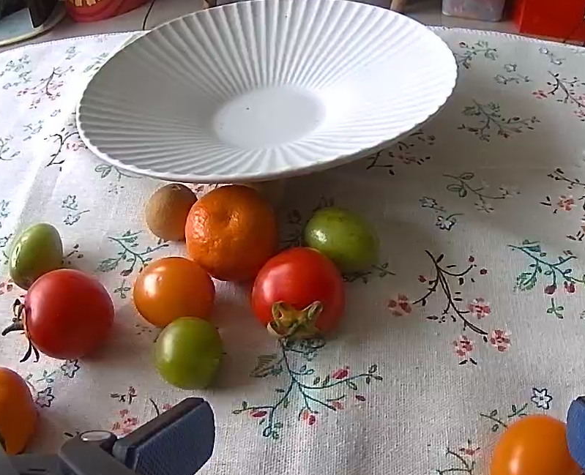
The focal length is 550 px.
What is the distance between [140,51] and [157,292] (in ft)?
0.609

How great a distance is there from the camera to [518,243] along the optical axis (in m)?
0.238

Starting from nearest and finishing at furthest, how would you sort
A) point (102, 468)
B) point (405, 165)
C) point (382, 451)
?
point (102, 468)
point (382, 451)
point (405, 165)

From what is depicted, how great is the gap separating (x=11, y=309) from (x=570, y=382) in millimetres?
255

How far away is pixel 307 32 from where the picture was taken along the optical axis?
0.346 metres

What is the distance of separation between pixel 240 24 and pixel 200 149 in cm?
12.8

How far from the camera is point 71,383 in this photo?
211 mm

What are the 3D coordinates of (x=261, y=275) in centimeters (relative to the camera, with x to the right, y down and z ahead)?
(-1.2, 1.4, 20.9)

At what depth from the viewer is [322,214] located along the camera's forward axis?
22.9cm

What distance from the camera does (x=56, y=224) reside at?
28.0cm

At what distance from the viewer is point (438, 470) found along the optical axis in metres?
0.173

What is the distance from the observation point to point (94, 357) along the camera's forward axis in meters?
0.219

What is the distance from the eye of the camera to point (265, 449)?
0.603ft

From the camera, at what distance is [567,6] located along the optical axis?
3.306 ft

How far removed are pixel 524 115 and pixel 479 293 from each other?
0.153 metres

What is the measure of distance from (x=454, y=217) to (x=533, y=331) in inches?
2.75

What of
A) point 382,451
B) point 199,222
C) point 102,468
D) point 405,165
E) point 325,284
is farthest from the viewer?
point 405,165

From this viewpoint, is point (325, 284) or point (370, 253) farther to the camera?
point (370, 253)

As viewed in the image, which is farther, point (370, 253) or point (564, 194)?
point (564, 194)

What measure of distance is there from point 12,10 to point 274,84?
4.853 ft

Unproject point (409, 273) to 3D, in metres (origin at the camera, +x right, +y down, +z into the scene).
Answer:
(0.051, 0.016, 0.234)

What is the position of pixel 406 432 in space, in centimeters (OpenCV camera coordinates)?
(4.0, 7.0, 18.4)
